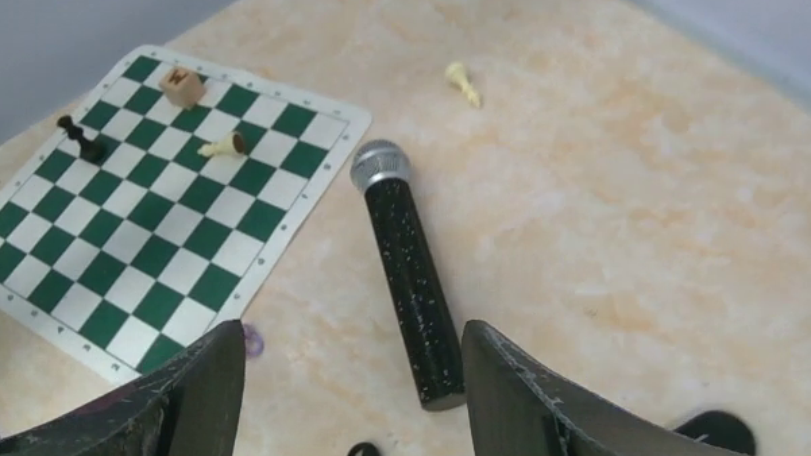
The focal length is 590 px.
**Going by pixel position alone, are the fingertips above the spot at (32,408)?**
yes

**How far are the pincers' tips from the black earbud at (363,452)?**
11 inches

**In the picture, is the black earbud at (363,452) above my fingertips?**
no

